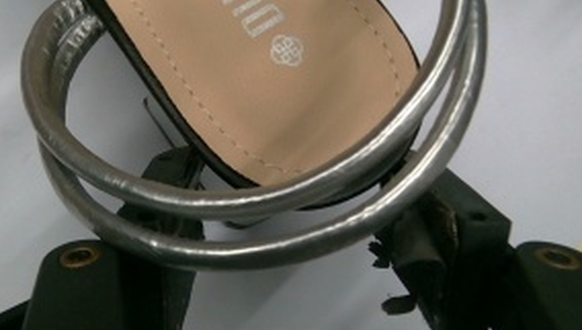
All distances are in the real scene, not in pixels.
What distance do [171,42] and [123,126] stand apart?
0.123 ft

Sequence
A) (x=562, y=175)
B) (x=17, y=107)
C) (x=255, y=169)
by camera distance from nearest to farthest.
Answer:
(x=255, y=169) < (x=17, y=107) < (x=562, y=175)

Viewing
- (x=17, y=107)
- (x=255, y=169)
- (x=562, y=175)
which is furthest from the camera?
(x=562, y=175)

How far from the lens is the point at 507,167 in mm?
152

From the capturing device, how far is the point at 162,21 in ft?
0.358

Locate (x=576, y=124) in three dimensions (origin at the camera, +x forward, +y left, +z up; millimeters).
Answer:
(161, -98, 14)

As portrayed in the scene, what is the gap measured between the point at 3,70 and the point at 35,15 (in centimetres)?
2.1

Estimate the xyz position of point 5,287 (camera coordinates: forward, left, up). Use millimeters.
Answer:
(117, 80, -34)

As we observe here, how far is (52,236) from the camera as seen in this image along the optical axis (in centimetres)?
12.2

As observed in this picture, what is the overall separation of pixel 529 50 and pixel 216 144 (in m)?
0.132

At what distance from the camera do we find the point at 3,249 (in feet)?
0.389

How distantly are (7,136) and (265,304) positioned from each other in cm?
9.2

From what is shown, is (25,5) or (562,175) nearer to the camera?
(25,5)

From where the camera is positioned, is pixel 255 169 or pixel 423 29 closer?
pixel 255 169

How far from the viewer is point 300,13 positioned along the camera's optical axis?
0.334 feet

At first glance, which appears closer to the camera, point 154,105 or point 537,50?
point 154,105

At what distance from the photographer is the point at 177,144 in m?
0.134

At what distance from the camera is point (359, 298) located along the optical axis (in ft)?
0.442

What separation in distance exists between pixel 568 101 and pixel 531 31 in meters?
0.028

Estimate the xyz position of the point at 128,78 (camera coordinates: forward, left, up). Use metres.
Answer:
(0.136, 0.052, 0.027)

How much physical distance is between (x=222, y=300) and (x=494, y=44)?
128 mm

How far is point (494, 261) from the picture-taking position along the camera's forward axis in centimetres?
7.6

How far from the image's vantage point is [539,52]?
0.542 ft
